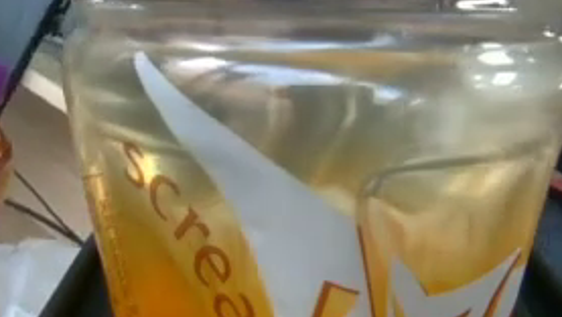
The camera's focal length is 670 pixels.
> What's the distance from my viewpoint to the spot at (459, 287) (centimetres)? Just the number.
7.8
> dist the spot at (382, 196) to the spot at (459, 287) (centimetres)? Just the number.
1.6
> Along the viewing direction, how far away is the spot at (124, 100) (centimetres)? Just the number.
6.9
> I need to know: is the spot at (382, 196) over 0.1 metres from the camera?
No.
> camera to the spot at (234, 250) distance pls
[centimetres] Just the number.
7.1
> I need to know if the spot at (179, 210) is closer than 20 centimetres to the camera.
Yes.
